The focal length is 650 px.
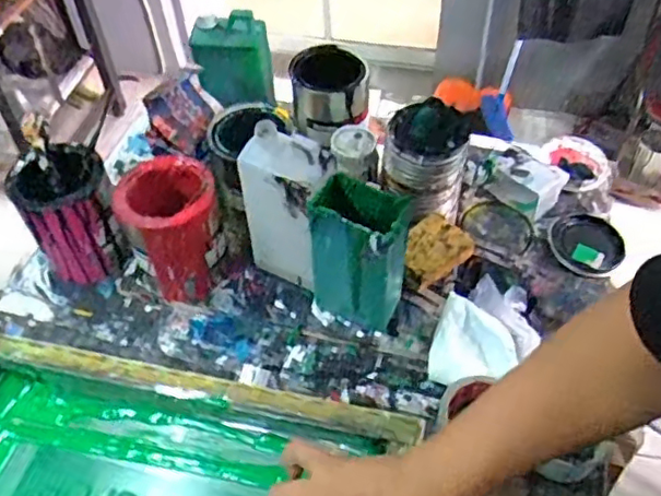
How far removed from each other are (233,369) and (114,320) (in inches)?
6.68

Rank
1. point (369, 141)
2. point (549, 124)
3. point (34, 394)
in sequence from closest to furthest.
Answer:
1. point (34, 394)
2. point (369, 141)
3. point (549, 124)

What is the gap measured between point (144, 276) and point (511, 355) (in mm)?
460

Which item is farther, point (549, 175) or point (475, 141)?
point (475, 141)

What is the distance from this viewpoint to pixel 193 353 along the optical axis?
0.794 m

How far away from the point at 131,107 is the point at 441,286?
1907mm

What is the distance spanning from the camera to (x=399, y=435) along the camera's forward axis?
63.0 cm

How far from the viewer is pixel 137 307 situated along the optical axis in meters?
0.837

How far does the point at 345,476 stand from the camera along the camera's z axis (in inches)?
19.68

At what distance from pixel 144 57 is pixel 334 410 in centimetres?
204.5

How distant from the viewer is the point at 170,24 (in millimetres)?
2338

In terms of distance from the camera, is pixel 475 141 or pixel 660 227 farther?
pixel 660 227

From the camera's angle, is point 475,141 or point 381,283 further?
point 475,141

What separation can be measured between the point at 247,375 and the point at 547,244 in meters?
0.440

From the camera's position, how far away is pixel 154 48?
237.3 centimetres

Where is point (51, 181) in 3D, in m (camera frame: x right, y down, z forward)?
(-0.334, -0.080, 0.800)

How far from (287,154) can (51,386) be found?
37.1cm

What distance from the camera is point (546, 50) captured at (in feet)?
6.780

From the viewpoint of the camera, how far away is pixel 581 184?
939 mm

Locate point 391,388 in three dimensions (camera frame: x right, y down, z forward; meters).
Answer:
(0.071, 0.162, 0.758)

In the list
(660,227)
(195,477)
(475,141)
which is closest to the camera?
(195,477)

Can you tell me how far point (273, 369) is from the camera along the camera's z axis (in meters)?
0.778

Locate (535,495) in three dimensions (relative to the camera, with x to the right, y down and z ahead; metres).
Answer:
(0.217, 0.261, 0.688)
